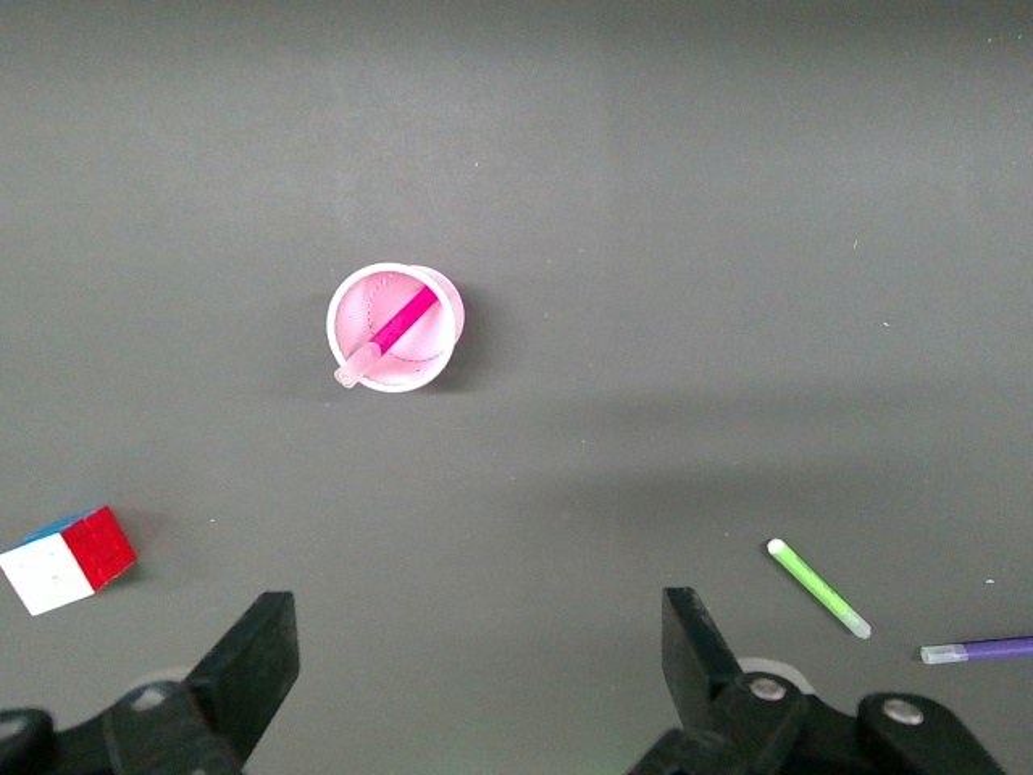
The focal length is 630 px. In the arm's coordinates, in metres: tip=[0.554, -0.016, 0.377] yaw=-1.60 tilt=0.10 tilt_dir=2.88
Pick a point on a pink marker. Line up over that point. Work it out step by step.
Pink marker: at (367, 354)
Going straight down, the gripper lands at: (519, 384)
Gap right in the image ~ -0.104 m
Gap up in the image ~ 0.040 m
Image right, in the arm's axes = (cos(yaw), sin(yaw)) = (cos(-1.60), sin(-1.60)) = (-0.029, -1.000)
Image up, in the arm's axes = (-sin(yaw), cos(yaw)) = (1.000, -0.029)
Move = gap right * image right + gap up * image up = -0.104 * (-0.029, -1.000) + 0.040 * (1.000, -0.029) = (0.043, 0.103) m
Goal = tip + move = (0.554, -0.016) + (0.043, 0.103) = (0.597, 0.087) m
Distance to move = sqrt(0.043**2 + 0.103**2) = 0.112 m
Lined up before moving (within 0.02 m)? 0.112 >= 0.02, so no
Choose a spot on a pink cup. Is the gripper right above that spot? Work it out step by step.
Pink cup: at (414, 356)
Going straight down, the gripper lands at: (519, 384)
Gap right in the image ~ -0.089 m
Gap up in the image ~ 0.027 m
Image right, in the arm's axes = (cos(yaw), sin(yaw)) = (cos(-1.60), sin(-1.60)) = (-0.029, -1.000)
Image up, in the arm's axes = (-sin(yaw), cos(yaw)) = (1.000, -0.029)
Move = gap right * image right + gap up * image up = -0.089 * (-0.029, -1.000) + 0.027 * (1.000, -0.029) = (0.030, 0.088) m
Goal = tip + move = (0.554, -0.016) + (0.030, 0.088) = (0.584, 0.072) m
Distance to move = sqrt(0.030**2 + 0.088**2) = 0.093 m
Lined up (within 0.02 m)? 0.093 >= 0.02, so no
